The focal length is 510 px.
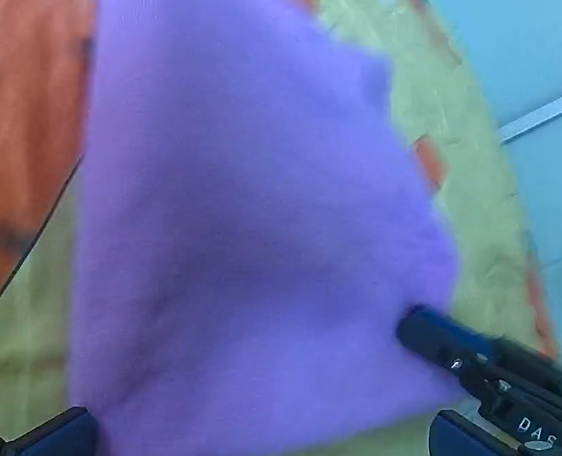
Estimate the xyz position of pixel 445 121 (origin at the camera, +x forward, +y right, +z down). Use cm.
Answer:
(53.2, 17.7, -11.9)

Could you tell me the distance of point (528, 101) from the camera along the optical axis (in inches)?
40.40

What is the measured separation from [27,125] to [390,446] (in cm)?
23.1

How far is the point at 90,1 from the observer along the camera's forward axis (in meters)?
0.221

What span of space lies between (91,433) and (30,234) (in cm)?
7.0

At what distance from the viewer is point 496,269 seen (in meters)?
0.470

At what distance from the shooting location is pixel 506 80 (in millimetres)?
1081

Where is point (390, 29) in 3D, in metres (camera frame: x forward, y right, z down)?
(0.536, 0.122, -0.224)

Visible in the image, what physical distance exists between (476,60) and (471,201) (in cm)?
82.5

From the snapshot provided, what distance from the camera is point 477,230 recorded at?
1.540 feet

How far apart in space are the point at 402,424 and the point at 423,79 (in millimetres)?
401

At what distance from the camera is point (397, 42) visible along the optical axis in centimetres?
53.2

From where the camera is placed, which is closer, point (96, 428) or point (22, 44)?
point (96, 428)

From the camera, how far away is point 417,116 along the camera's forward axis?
473mm

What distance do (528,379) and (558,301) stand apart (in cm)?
74.5

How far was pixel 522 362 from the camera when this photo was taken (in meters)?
0.252

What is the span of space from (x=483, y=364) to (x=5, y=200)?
241 mm

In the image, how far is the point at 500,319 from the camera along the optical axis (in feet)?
1.403

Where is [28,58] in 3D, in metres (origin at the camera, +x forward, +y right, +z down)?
(0.183, -0.100, -0.072)
